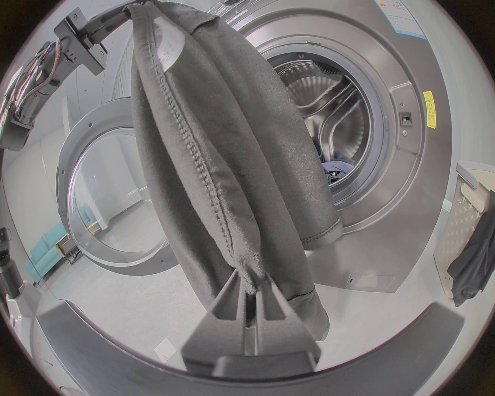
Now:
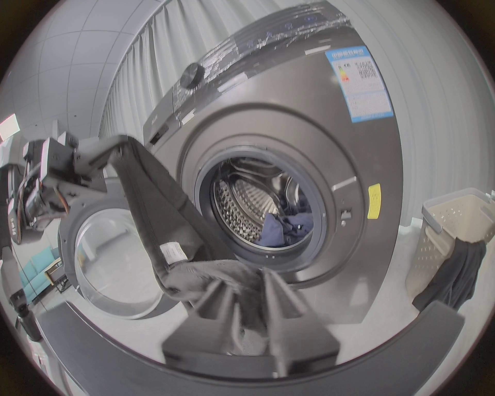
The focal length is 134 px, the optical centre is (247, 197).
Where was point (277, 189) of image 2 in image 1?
[309, 133]
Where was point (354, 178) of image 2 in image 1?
[409, 82]
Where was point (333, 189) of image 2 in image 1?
[391, 91]
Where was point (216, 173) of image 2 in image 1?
hidden
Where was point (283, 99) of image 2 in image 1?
[332, 9]
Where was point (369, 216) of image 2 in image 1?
[428, 124]
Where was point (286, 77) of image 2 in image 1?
out of view
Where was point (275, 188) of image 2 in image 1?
[308, 132]
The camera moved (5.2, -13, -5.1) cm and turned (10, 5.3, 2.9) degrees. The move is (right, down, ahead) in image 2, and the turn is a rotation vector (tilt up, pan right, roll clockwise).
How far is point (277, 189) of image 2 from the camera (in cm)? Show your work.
In image 1: (309, 133)
Lens distortion: too large to triangulate
Depth ≈ 53.1 cm
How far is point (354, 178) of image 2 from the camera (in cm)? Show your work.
In image 1: (409, 82)
Lens distortion: too large to triangulate
Depth ≈ 16.4 cm
